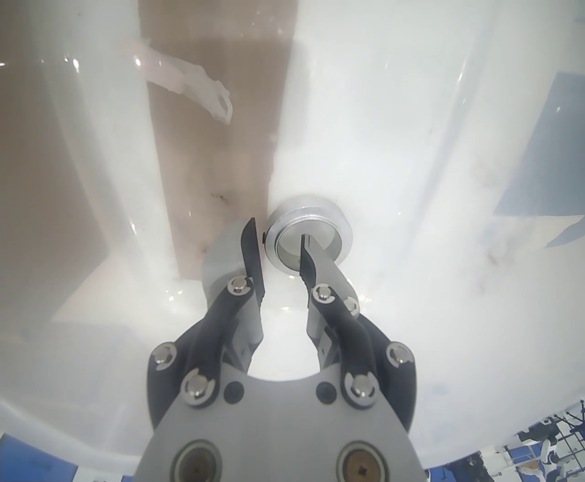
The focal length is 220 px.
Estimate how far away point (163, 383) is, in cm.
6.5
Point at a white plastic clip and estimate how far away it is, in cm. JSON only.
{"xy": [192, 87], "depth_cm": 9.5}
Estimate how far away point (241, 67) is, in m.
0.091
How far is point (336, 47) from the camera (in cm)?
8.7
